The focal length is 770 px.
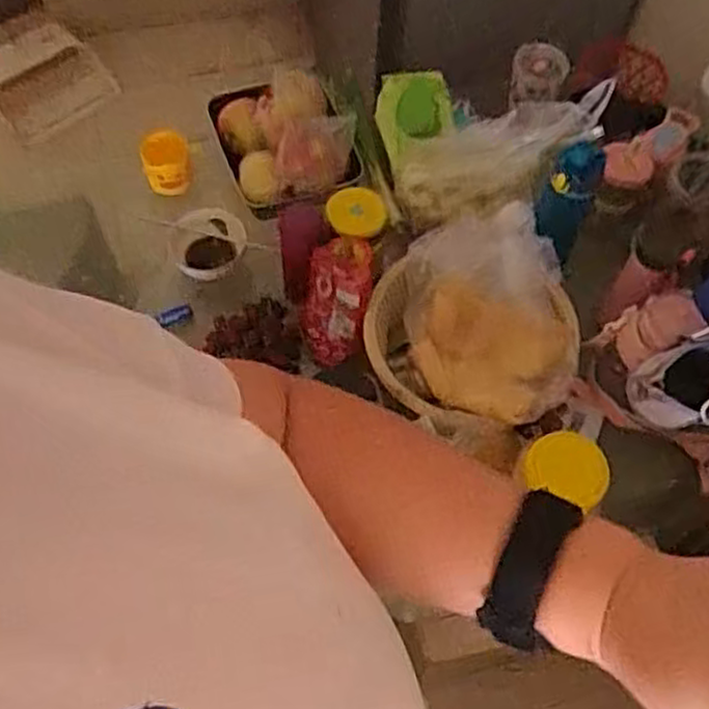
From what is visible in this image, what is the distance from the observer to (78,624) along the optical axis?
195 mm

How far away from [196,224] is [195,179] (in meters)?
0.10

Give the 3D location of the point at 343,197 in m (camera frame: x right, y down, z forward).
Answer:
(-0.015, -0.218, 1.084)

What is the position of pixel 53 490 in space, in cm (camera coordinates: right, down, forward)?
(-8.1, 3.7, 20.8)

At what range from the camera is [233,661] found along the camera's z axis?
223 millimetres

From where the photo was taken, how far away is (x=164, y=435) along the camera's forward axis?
24.4 centimetres

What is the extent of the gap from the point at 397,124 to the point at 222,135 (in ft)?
0.96

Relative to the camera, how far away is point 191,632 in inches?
8.56

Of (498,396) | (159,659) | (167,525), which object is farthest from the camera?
(498,396)

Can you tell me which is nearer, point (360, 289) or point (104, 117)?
point (360, 289)

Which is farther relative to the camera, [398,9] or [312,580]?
[398,9]

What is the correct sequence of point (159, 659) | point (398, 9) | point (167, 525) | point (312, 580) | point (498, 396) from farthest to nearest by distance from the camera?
1. point (398, 9)
2. point (498, 396)
3. point (312, 580)
4. point (167, 525)
5. point (159, 659)

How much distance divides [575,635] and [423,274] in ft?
2.45

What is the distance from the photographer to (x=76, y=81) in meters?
1.76

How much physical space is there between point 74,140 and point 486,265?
3.796 ft

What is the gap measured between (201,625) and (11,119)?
1.86 metres

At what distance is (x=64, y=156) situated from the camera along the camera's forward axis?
70.41 inches

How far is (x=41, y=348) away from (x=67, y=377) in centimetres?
1.1

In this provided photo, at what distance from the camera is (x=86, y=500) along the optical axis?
215 millimetres

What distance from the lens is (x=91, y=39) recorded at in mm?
2105

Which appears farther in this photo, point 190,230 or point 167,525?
point 190,230

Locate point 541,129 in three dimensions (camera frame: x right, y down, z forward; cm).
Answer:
(24.7, -29.7, 101.9)

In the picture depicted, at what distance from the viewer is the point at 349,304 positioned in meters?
1.05
